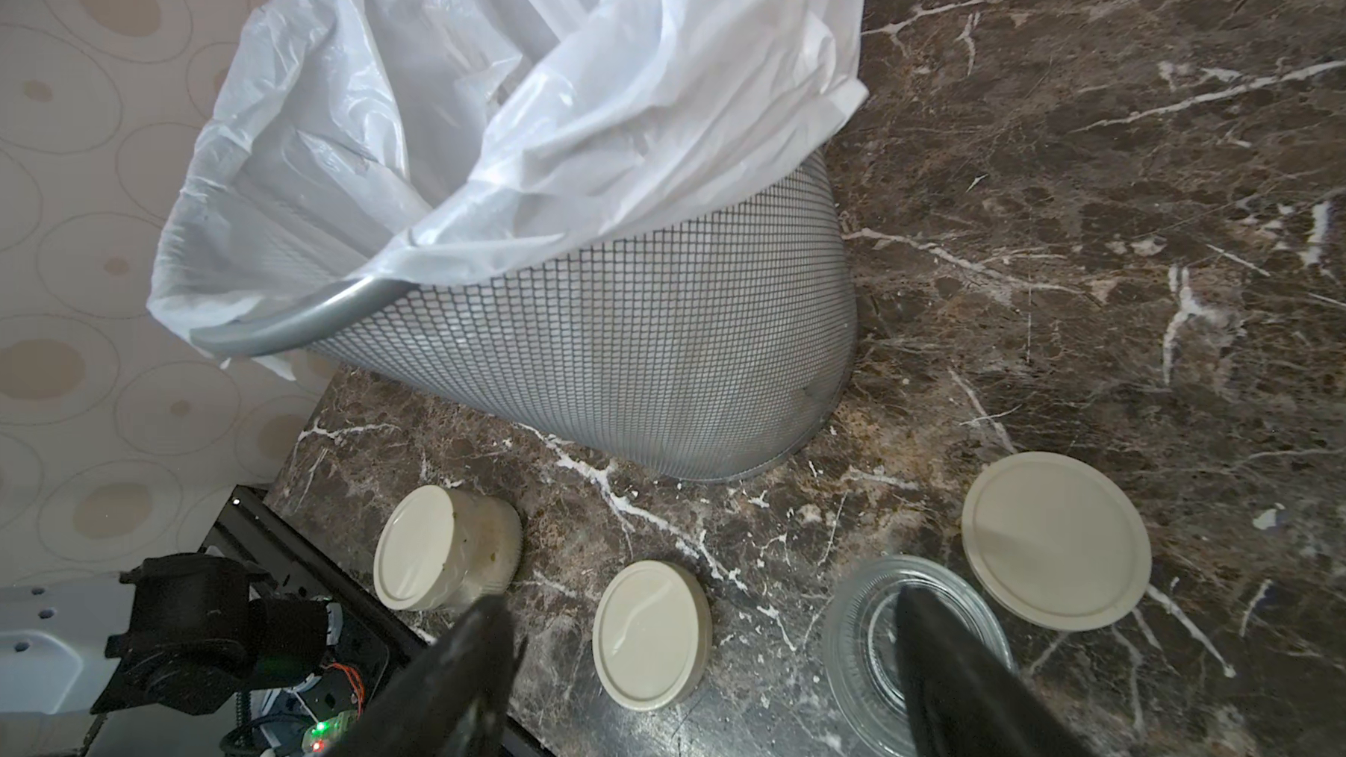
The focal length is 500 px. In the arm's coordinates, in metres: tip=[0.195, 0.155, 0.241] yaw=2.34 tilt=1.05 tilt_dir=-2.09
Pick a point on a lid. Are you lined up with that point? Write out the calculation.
Lid: at (1052, 526)
Where the gripper would land if it went straight down: (890, 634)
Error right in the image ≈ 0.088 m
Error up in the image ≈ 0.045 m
Image right, in the arm's axes = (cos(yaw), sin(yaw)) = (cos(2.34), sin(2.34)) = (-0.696, 0.718)
Image up, in the arm's axes = (-sin(yaw), cos(yaw)) = (-0.718, -0.696)
Move = error right · image right + error up · image up = 0.088 · (-0.696, 0.718) + 0.045 · (-0.718, -0.696) = (-0.094, 0.032) m
New position = tip + move = (0.195, 0.155) + (-0.094, 0.032) = (0.101, 0.187) m
Distance to move = √((-0.094)² + 0.032²) = 0.099 m
Lined up (within 0.02 m)? 0.099 ≥ 0.02, so no
